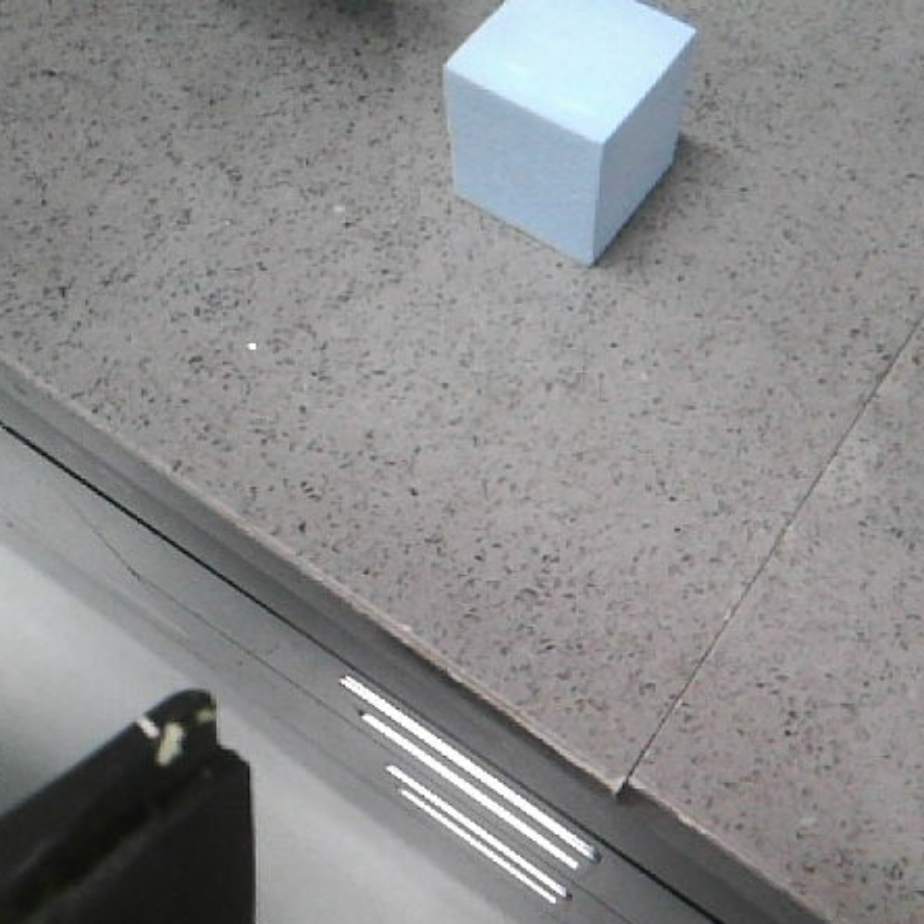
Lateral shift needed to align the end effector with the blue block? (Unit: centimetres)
left: 0.5

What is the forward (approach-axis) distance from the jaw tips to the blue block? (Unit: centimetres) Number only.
23.9

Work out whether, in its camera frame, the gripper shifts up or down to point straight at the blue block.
up

